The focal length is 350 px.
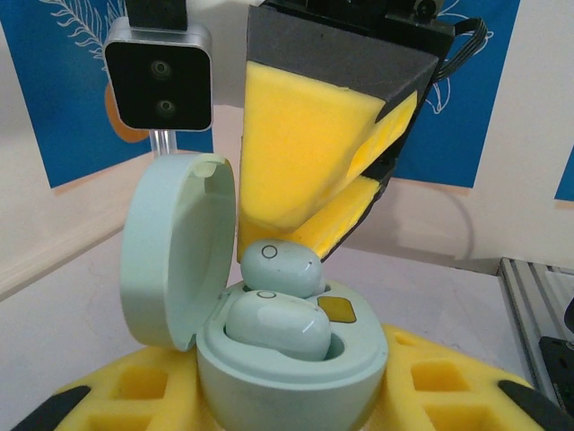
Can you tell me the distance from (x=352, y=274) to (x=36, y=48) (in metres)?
0.610

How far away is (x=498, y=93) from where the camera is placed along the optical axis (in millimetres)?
554

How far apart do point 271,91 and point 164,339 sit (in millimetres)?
57

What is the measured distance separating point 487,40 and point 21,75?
0.705 m

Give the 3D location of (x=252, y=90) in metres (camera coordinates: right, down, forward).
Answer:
(-0.008, -0.029, 0.083)

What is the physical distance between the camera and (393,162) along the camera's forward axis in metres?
0.143

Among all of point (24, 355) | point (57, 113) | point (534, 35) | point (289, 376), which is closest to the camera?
point (289, 376)

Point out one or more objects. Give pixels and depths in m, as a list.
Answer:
- mint charging case (287, 382): 0.057 m

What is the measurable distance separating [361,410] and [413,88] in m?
0.077

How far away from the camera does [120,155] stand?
71.9cm

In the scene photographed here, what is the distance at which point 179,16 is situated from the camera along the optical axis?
135 millimetres

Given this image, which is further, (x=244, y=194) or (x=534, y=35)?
(x=534, y=35)

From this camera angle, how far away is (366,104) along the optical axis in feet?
0.260

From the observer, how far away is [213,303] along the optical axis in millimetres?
87

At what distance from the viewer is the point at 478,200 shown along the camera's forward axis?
0.627 m

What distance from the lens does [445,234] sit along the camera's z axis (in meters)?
0.672

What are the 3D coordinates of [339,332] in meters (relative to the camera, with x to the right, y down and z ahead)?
(0.010, 0.024, 0.071)

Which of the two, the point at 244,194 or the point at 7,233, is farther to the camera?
the point at 7,233
